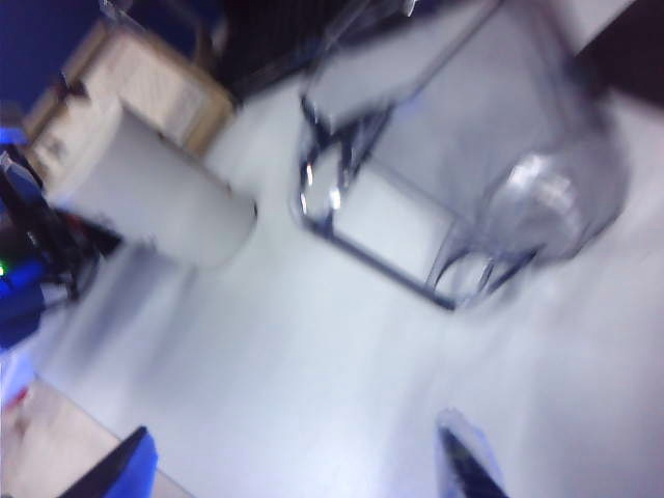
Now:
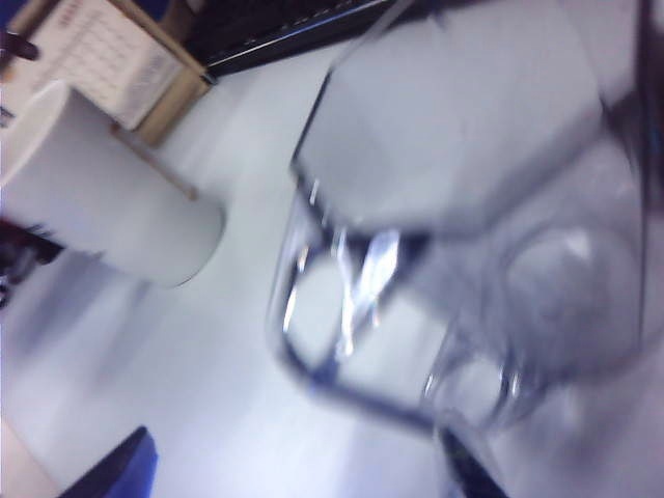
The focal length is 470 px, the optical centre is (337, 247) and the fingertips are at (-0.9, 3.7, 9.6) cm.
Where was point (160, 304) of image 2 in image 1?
[206, 287]
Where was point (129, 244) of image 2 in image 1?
[179, 229]
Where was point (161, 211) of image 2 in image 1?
[203, 203]
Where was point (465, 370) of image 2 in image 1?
[459, 264]
